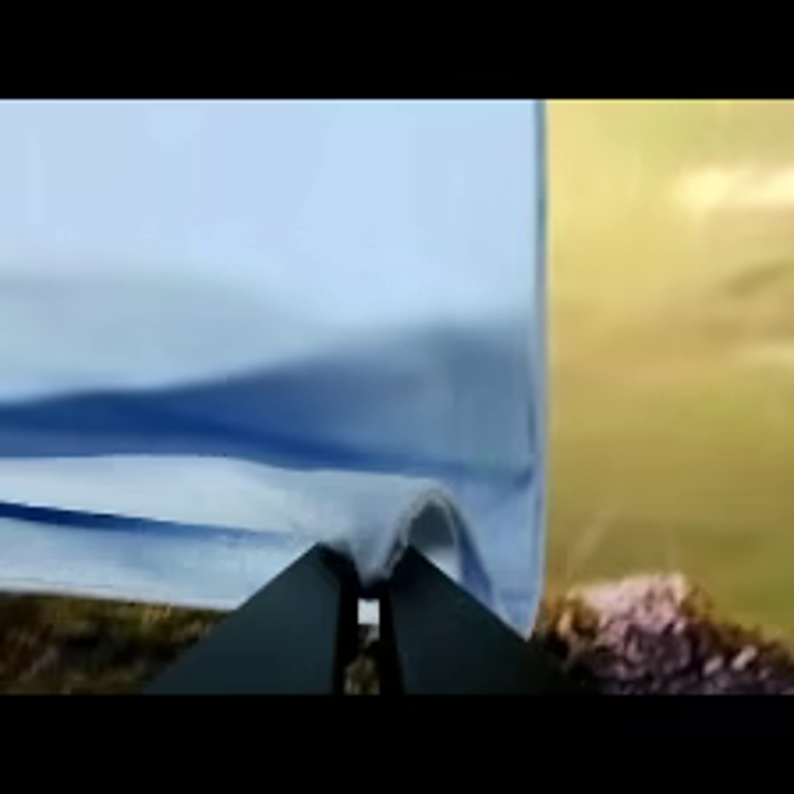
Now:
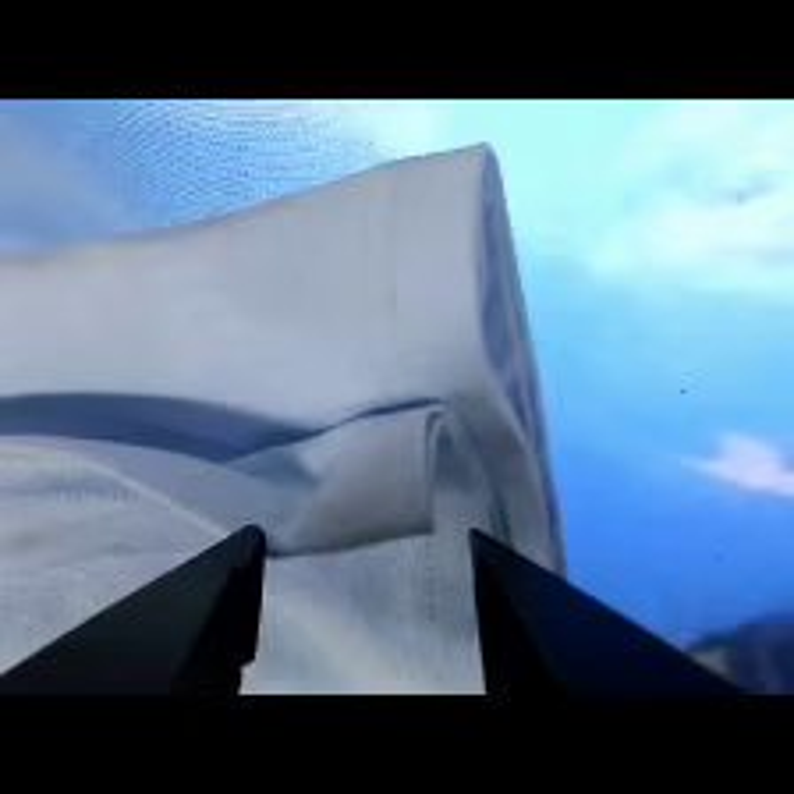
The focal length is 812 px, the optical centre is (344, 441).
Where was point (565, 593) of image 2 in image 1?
on the gripper
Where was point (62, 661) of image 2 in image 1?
on the gripper
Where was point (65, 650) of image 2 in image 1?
on the gripper
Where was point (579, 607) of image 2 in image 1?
on the gripper
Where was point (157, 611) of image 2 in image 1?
on the gripper
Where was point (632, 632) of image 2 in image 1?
on the gripper
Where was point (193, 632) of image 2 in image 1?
on the gripper
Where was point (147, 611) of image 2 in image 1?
on the gripper
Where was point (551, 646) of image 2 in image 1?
on the gripper
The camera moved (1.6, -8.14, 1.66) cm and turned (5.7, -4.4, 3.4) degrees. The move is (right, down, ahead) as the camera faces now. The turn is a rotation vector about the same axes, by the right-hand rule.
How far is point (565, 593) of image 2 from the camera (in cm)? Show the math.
Match in image 1: it moves with the camera, so can't triangulate
Depth ≈ 13.0 cm
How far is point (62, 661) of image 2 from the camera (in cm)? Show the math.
Match in image 1: it moves with the camera, so can't triangulate
Depth ≈ 10.6 cm
